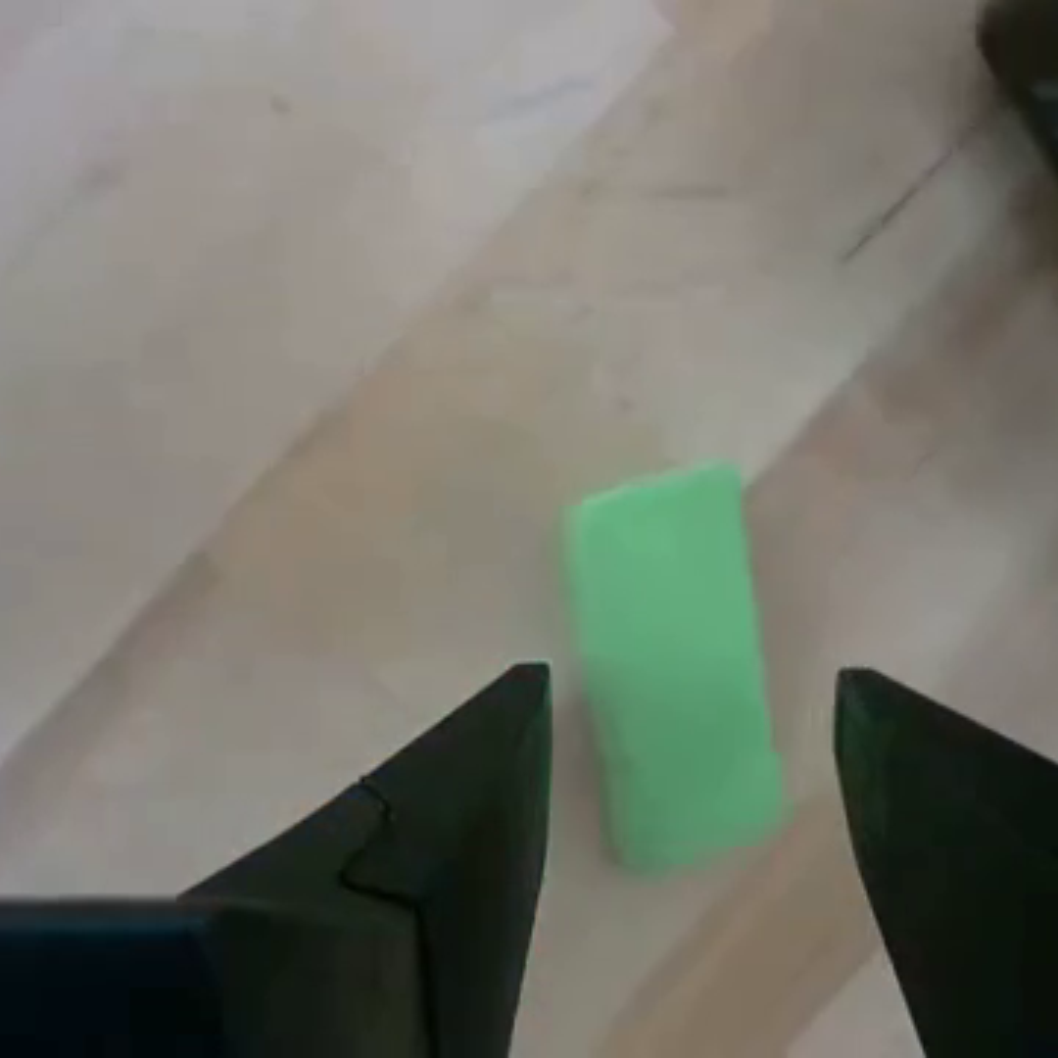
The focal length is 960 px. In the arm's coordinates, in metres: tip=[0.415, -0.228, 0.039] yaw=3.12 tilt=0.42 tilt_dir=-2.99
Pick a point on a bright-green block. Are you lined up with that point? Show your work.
Bright-green block: pixel (668, 630)
Where the gripper would land: (647, 663)
Offset right in the picture ≈ 0.003 m
Offset up in the picture ≈ 0.004 m
Picture right, in the arm's axes = (cos(yaw), sin(yaw)) = (cos(3.12), sin(3.12)) = (-1.000, 0.022)
Picture up, in the arm's axes = (-sin(yaw), cos(yaw)) = (-0.022, -1.000)
Move = offset right × picture right + offset up × picture up = 0.003 × (-1.000, 0.022) + 0.004 × (-0.022, -1.000) = (-0.003, -0.004) m
Target = tip + move = (0.415, -0.228) + (-0.003, -0.004) = (0.412, -0.232) m
Distance to move = √((-0.003)² + (-0.004)²) = 0.005 m
Lined up (within 0.02 m)? 0.005 < 0.02, so yes
